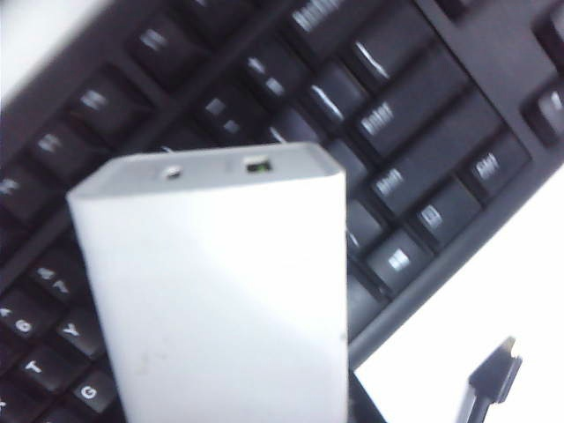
(1) Which of these is closer to the viewer: the surface at (x=185, y=228) or the surface at (x=522, y=18)?
Solution: surface at (x=185, y=228)
(2) Which of these is closer to the viewer: the surface at (x=124, y=320) or the surface at (x=265, y=92)?
Solution: surface at (x=124, y=320)
(3) Which of these is closer to the viewer: the surface at (x=70, y=318) or the surface at (x=125, y=246)?
Solution: surface at (x=125, y=246)
(4) What distance is the surface at (x=65, y=241) from the camera at (cm)? Leave out the unit.
Solution: 13.3
(5) Could you work out the distance between the surface at (x=65, y=241) and the surface at (x=70, y=318) (cm)? Leave out the unit.
Solution: 2.7
